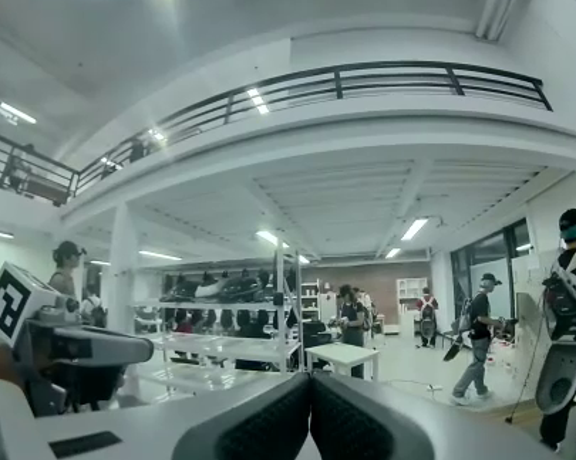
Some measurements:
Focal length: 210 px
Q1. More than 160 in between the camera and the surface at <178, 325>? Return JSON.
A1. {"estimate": false}

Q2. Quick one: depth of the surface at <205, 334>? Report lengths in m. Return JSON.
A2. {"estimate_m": 2.428}

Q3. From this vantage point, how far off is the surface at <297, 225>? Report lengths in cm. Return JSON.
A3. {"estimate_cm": 427.4}

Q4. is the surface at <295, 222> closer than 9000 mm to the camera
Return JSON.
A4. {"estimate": true}

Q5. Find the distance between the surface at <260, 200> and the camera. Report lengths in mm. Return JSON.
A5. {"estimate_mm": 2912}

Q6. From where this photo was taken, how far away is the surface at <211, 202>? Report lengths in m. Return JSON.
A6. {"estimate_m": 3.211}

